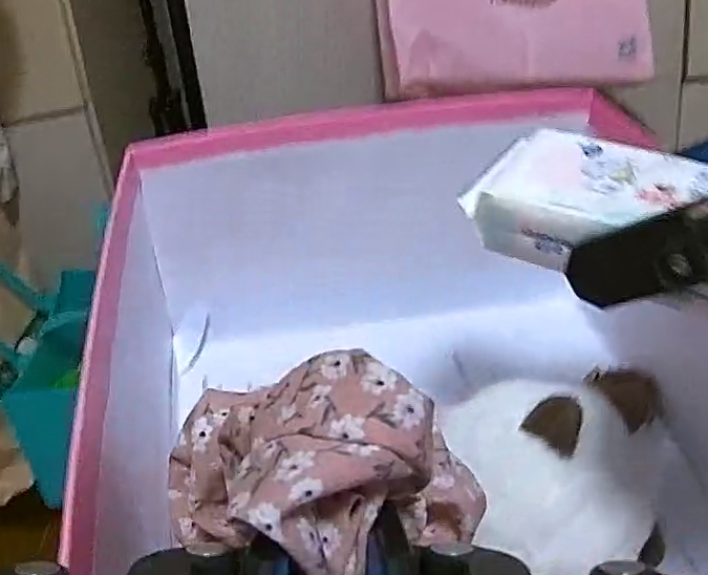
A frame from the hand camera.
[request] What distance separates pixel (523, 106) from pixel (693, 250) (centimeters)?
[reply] 19.3 centimeters
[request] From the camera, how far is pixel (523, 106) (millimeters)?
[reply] 326 millimeters
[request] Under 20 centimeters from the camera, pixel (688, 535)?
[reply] no
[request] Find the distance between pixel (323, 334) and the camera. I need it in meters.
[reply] 0.368 meters
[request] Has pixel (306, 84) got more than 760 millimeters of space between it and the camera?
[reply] yes
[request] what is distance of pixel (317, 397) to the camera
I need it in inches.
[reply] 5.1 inches
